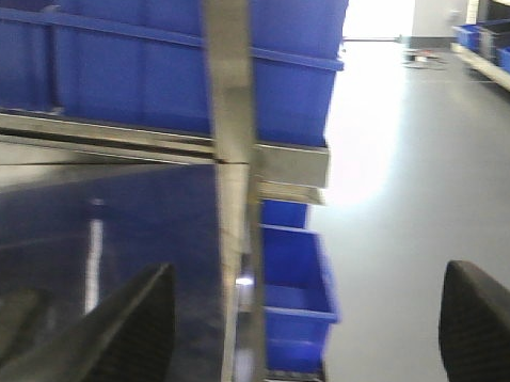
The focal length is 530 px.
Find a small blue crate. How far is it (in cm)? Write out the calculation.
Position in the image: (312, 299)
Edge pixels: (299, 229), (303, 371)
Size in pixels = √((303 - 299)² + (371 - 229)²) = 142 px
True size ≈ 34.8 cm
Distance = focal length · true size / size in pixels = 530 · 34.8 / 142 = 129.9 cm
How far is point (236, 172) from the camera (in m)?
0.819
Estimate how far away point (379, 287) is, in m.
1.847
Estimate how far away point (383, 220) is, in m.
2.250
